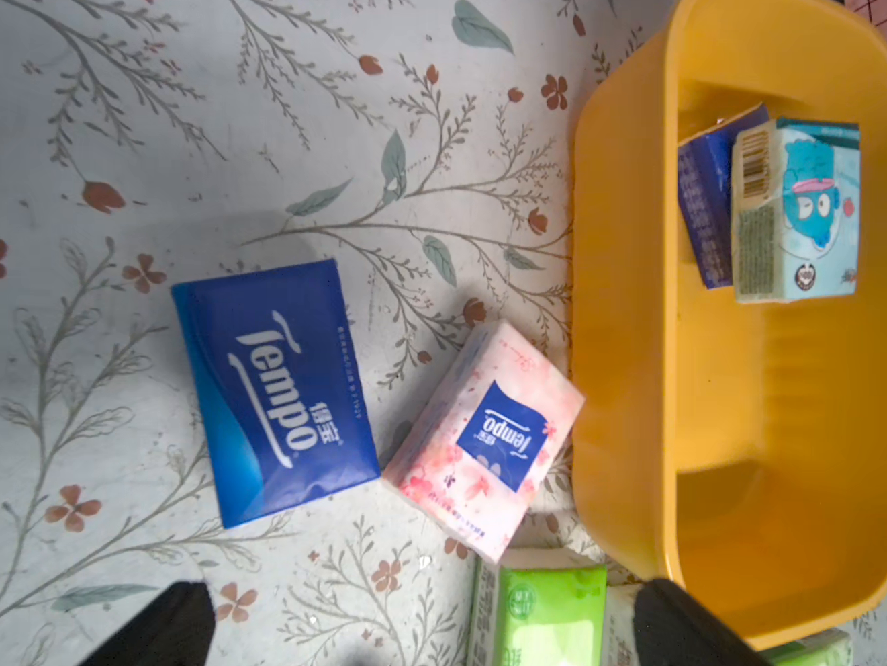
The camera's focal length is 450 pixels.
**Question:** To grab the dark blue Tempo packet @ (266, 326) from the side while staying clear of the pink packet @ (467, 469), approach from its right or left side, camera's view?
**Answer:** Left.

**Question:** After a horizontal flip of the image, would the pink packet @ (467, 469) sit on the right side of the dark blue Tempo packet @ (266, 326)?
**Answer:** No.

